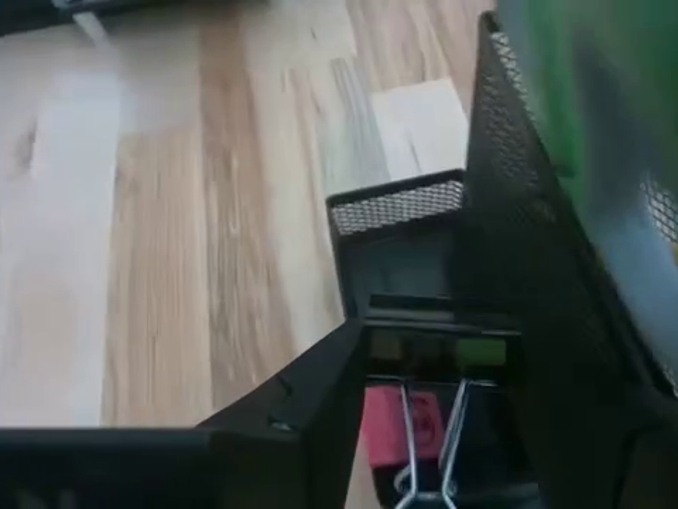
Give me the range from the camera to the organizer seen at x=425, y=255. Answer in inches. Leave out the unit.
7.7
